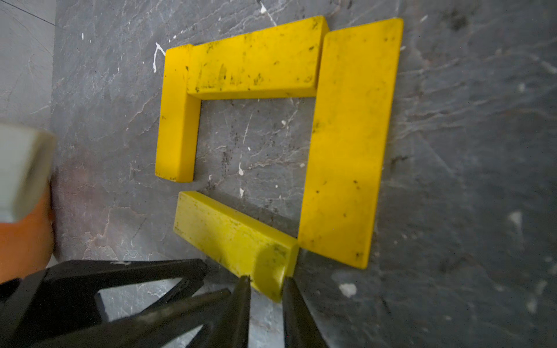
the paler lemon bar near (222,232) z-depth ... 113 millimeters
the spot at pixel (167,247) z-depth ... 164 millimeters
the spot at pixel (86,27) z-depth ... 265 millimeters
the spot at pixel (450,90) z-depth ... 74 millimeters
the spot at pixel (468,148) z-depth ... 71 millimeters
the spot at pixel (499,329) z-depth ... 67 millimeters
